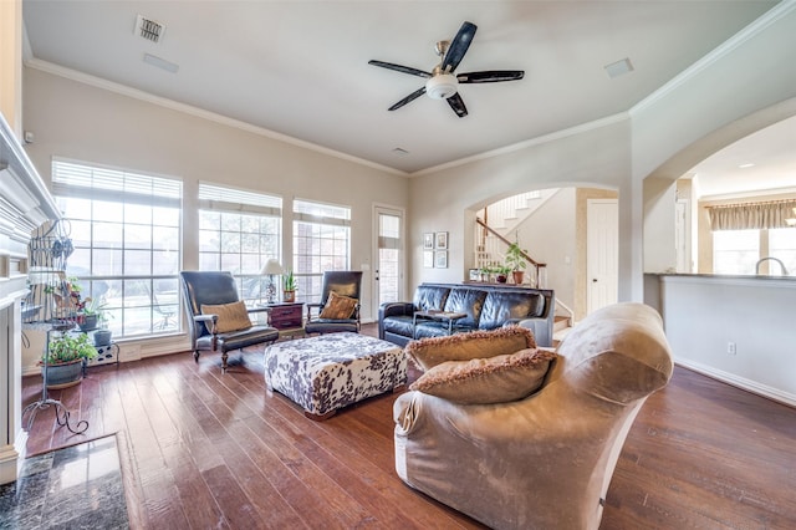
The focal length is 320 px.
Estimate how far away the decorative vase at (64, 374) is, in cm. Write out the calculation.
Endpoints: (46, 374), (83, 374)
Real span ≈ 34.3 cm
Apparent span = 83 - 46 = 37 px
Depth = focal length * real span / apparent span = 320 * 34.3 / 37 = 296.6 cm
